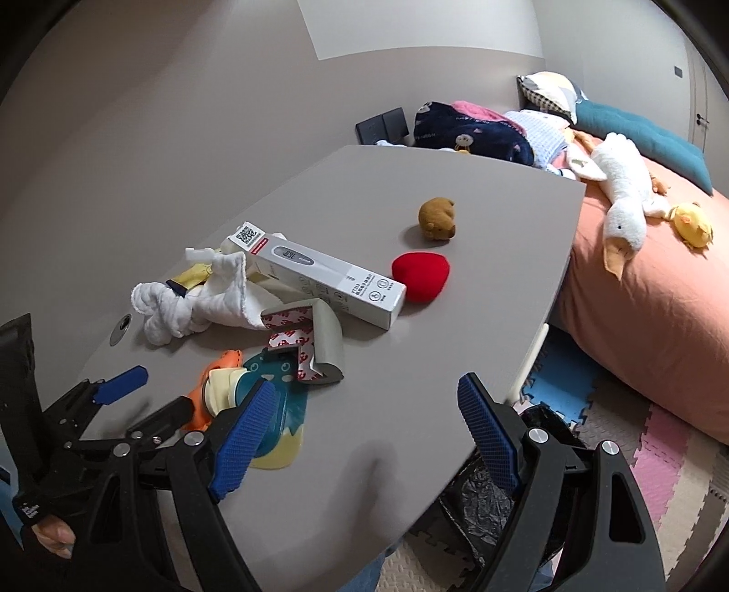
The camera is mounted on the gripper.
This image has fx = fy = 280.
[request] What's the spatial distance between point (360,496) and point (553,332) in inches?
[reply] 41.6
[request] depth of point (549,339)
Use inches.
[reply] 35.2
[request] What is the Euclidean distance between point (474,335) and point (549,339) in inches?
[reply] 37.2
[request] How far is point (272,269) from point (474,421) in inches?
[reply] 7.8
[request] How far into the scene is point (474,421), counting from the camera in inches?
[reply] 3.8
[request] What's the depth to point (360,496) in inches?
[reply] 5.4
